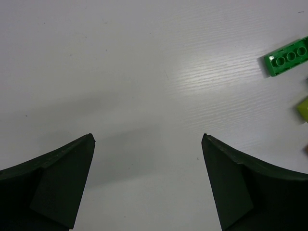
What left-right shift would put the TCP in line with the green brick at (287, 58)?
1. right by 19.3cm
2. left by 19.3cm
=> 1
